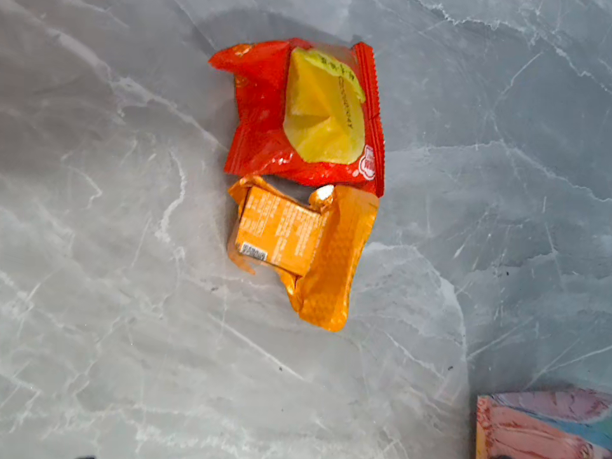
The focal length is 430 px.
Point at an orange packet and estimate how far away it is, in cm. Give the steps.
Location: (306, 241)
Edge pixels: (234, 228), (358, 263)
Size in pixels = sqrt((358 - 234)**2 + (263 - 228)**2) = 129 px
Real size ~ 6.4 cm
Distance = focal length * real size / size in pixels = 430 * 6.4 / 129 = 21.3 cm
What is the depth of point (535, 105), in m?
0.31
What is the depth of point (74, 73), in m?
0.20
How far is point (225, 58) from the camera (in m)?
0.20
